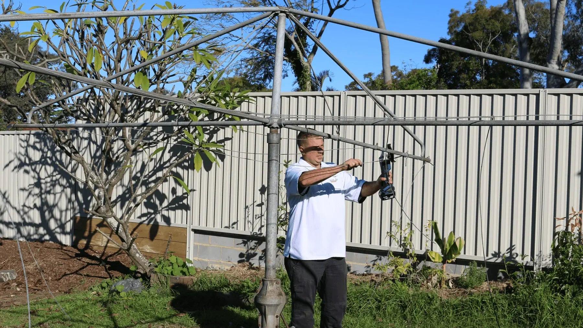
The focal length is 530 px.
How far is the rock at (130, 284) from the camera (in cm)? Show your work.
Opposite edges: (110, 287), (145, 288)
True size ≈ 38.8 cm
Size in pixels = √((145 − 110)² + (288 − 287)²) = 35 px
Depth = focal length × true size ÷ size in pixels = 530 × 38.8 ÷ 35 = 587.5 cm
